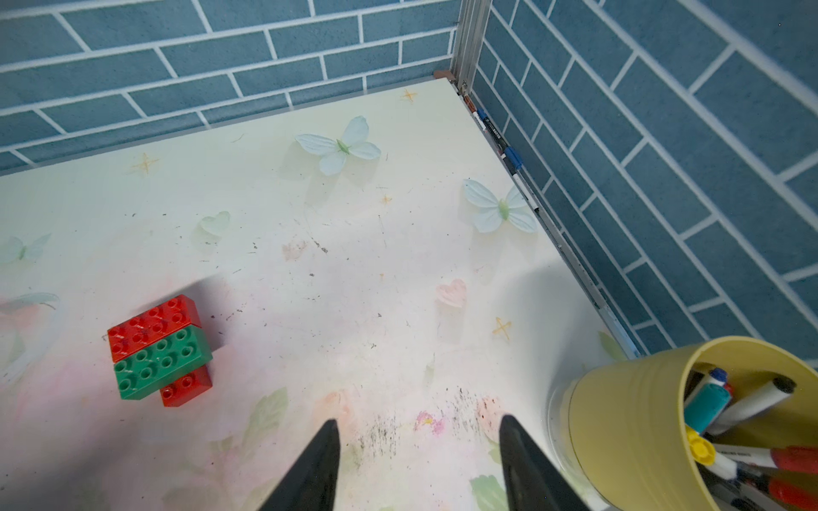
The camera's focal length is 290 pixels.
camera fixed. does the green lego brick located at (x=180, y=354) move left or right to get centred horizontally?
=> right
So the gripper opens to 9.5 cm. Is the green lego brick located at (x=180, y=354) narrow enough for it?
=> yes
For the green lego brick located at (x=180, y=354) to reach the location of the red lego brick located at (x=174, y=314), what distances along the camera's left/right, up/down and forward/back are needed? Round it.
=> 2 cm to the left, then 3 cm up, then 1 cm forward
